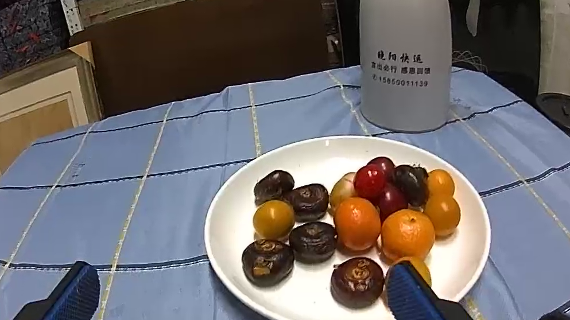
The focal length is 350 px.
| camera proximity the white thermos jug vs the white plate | The white plate |
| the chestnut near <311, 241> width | 4.0 cm |
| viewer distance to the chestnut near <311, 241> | 28.1 cm |
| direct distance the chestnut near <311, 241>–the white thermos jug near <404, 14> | 30.7 cm |
